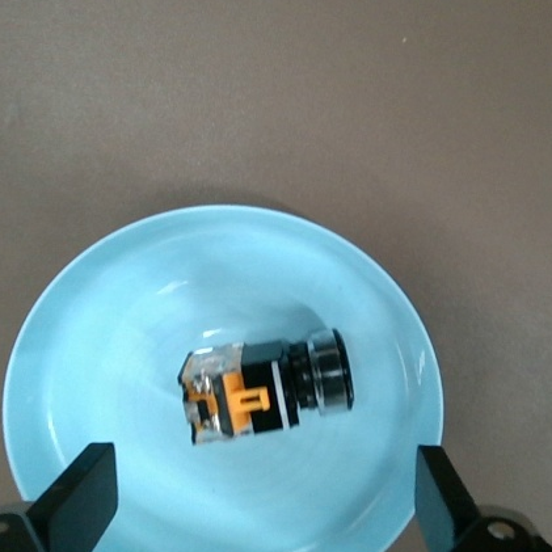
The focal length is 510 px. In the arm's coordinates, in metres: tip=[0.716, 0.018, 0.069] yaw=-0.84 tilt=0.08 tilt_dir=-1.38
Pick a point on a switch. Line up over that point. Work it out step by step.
Switch: at (265, 392)
Where the gripper would land: (265, 427)
Gap right in the image ~ 0.000 m
Gap up in the image ~ 0.015 m
Image right, in the arm's axes = (cos(yaw), sin(yaw)) = (cos(-0.84), sin(-0.84)) = (0.667, -0.745)
Image up, in the arm's axes = (-sin(yaw), cos(yaw)) = (0.745, 0.667)
Move = gap right * image right + gap up * image up = 0.000 * (0.667, -0.745) + 0.015 * (0.745, 0.667) = (0.011, 0.010) m
Goal = tip + move = (0.716, 0.018) + (0.011, 0.010) = (0.727, 0.028) m
Distance to move = sqrt(0.011**2 + 0.010**2) = 0.015 m
Lined up to begin with (within 0.02 m)? 0.015 < 0.02, so yes
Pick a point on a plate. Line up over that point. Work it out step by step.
Plate: at (123, 327)
Where the gripper would land: (265, 427)
Gap right in the image ~ -0.061 m
Gap up in the image ~ 0.036 m
Image right, in the arm's axes = (cos(yaw), sin(yaw)) = (cos(-0.84), sin(-0.84)) = (0.667, -0.745)
Image up, in the arm's axes = (-sin(yaw), cos(yaw)) = (0.745, 0.667)
Move = gap right * image right + gap up * image up = -0.061 * (0.667, -0.745) + 0.036 * (0.745, 0.667) = (-0.014, 0.069) m
Goal = tip + move = (0.716, 0.018) + (-0.014, 0.069) = (0.702, 0.087) m
Distance to move = sqrt((-0.014)**2 + 0.069**2) = 0.070 m
Lined up to begin with (within 0.02 m)? 0.070 >= 0.02, so no
